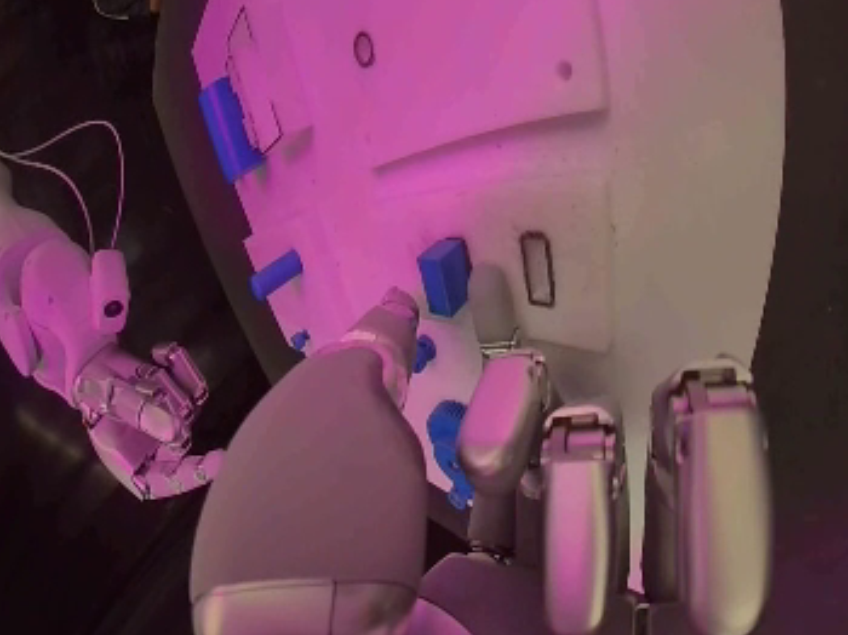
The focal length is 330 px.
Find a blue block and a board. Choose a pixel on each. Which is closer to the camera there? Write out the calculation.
Blue block: pixel (447, 272), depth ≈ 13.3 cm
Board: pixel (602, 78), depth ≈ 7.9 cm
Depths: 7.9 < 13.3
Answer: board
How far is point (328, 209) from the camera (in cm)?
19.2
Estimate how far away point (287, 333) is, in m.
0.317
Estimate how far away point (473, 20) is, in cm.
8.7
